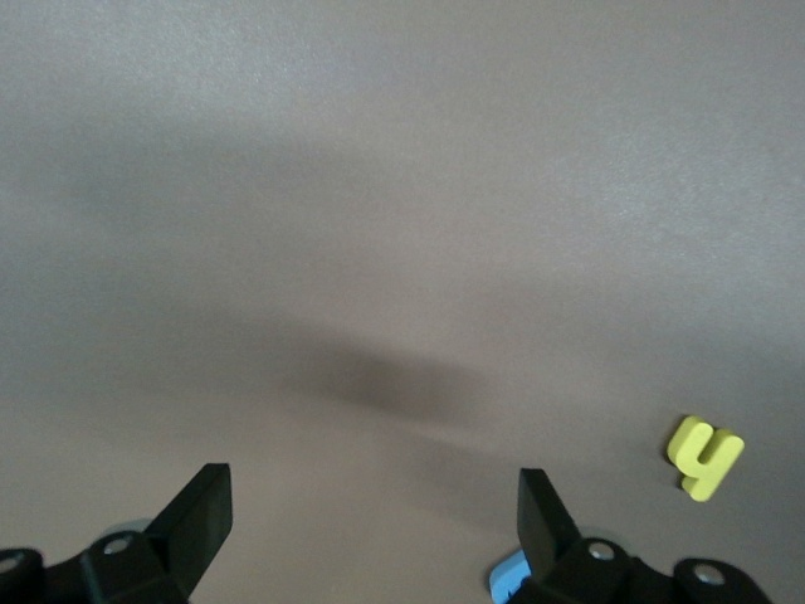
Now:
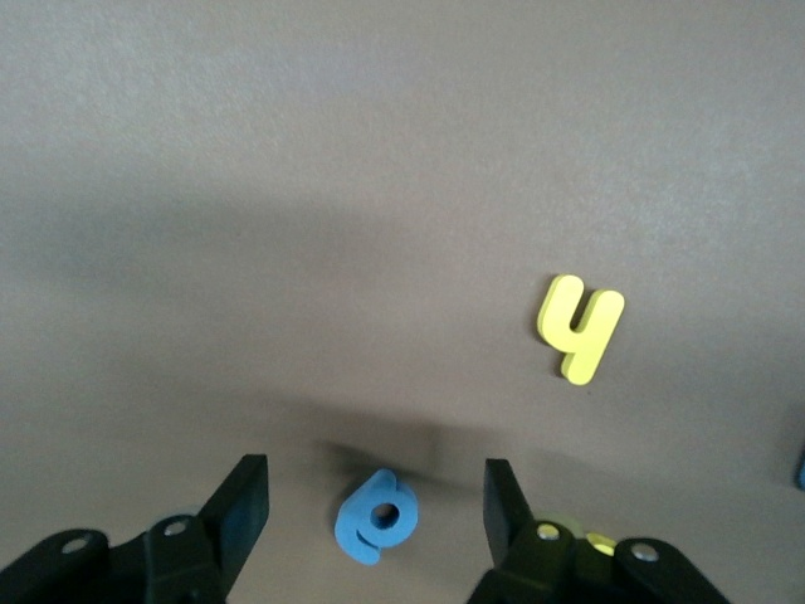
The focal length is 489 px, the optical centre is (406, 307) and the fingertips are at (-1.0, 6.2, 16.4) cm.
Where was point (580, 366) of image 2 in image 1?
[701, 488]
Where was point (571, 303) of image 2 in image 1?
[701, 443]
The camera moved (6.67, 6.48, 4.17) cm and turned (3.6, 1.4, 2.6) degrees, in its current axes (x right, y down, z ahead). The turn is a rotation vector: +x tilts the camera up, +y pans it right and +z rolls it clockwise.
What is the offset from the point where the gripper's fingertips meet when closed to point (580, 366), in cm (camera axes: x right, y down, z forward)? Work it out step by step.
Same point in image 1: (701, 488)
Lens distortion: small
Corrected for the turn = (701, 488) rotated by (-3.6, -1.4, -2.6) degrees = (701, 507)
Disparity in y = 507 - 366 = 141 px
Pixels from centre = 507 - 307 = 200 px
Depth = (focal length × move down - pixels from centre × move ahead) / disparity = (489 × 6.48 - 200 × 4.17) / 141 = (3168.72 - 834) / 141 = 2334.72 / 141 = 16.6 cm
Right of the camera = (x - centre x) × depth / focal length = (580 - 406) × 16.6 / 489 = 5.9 cm
Down from the camera = (y - centre y) × depth / focal length = (366 - 307) × 16.6 / 489 = 2.0 cm
From the fingertips = (right, down, depth) - fingertips = (5.9, 2.0, 16.6) - (-1.0, 6.2, 16.4) = (6.9, -4.2, 0.2) cm
Would closing now pinch that exact spot? no
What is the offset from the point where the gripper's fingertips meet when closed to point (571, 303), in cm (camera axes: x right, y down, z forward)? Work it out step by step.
Same point in image 1: (701, 443)
Lens distortion: small
Corrected for the turn = (701, 443) rotated by (-3.6, -1.4, -2.6) degrees = (697, 461)
Disparity in y = 461 - 303 = 158 px
Pixels from centre = 461 - 307 = 154 px
Depth = (focal length × move down - pixels from centre × move ahead) / disparity = (489 × 6.48 - 154 × 4.17) / 158 = (3168.72 - 642.18) / 158 = 2526.54 / 158 = 16.0 cm
Right of the camera = (x - centre x) × depth / focal length = (571 - 406) × 16.0 / 489 = 5.4 cm
Down from the camera = (y - centre y) × depth / focal length = (303 - 307) × 16.0 / 489 = -0.1 cm
From the fingertips = (right, down, depth) - fingertips = (5.4, -0.1, 16.0) - (-1.0, 6.2, 16.4) = (6.4, -6.3, -0.4) cm
Would closing now pinch that exact spot? no
